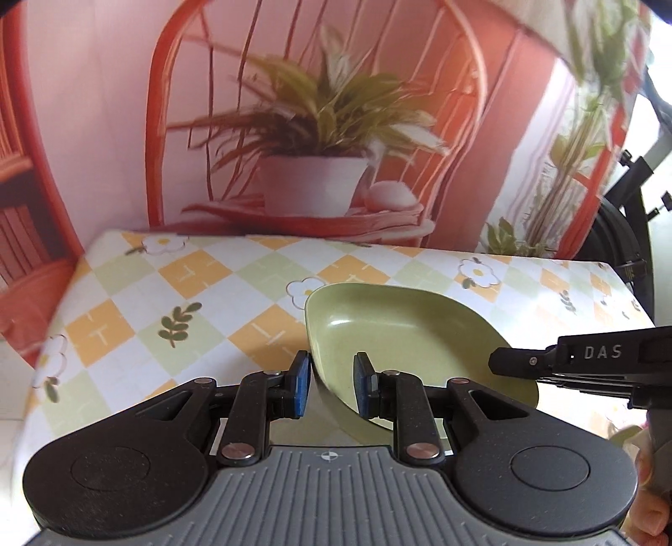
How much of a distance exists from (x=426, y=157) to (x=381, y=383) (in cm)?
38.8

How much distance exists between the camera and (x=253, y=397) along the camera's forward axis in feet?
0.273

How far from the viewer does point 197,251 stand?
0.320 meters

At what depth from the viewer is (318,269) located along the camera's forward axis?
32.9cm

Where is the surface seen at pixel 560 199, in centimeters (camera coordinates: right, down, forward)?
(50.5, -18.4, 53.1)

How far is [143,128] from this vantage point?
0.257m

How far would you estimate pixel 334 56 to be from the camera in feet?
0.867

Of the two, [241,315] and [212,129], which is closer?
[241,315]

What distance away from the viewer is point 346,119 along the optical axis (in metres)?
0.336

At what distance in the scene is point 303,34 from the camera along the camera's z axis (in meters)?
0.234

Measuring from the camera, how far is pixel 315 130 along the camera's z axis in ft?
1.110

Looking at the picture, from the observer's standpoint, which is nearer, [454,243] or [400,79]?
[400,79]

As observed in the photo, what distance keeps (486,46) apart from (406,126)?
6.42 inches

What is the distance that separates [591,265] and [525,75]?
1.311 ft

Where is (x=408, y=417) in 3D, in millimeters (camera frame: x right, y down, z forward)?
(20, 34, 73)

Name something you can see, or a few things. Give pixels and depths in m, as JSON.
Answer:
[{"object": "checked flower tablecloth", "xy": [167, 294], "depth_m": 0.270}]

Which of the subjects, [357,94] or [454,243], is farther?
[454,243]

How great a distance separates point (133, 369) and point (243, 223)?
0.826 ft
